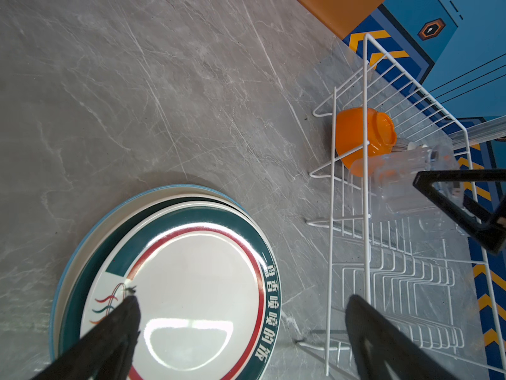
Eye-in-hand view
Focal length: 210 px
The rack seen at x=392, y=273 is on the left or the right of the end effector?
My answer: right.

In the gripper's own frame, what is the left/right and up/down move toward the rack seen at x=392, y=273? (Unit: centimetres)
Move the gripper 28.9 centimeters right and 23.6 centimeters down.

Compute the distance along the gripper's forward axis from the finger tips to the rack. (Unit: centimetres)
Roughly 23.1 centimeters ahead of the tips.

